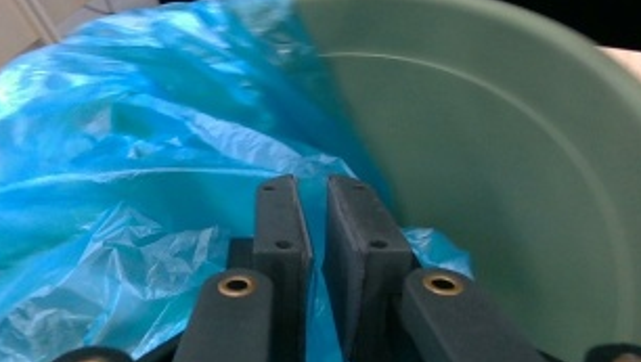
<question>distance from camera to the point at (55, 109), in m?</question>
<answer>It's roughly 0.144 m from the lens.</answer>
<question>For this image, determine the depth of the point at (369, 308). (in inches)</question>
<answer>3.1 in or so.</answer>
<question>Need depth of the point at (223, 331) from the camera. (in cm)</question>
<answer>The depth is 6.0 cm.</answer>
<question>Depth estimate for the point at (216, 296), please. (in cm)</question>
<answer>It's roughly 6.7 cm from the lens.</answer>
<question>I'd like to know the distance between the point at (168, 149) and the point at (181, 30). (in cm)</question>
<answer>roughly 5.8 cm</answer>
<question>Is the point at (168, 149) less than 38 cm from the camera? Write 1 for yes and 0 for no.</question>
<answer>1</answer>
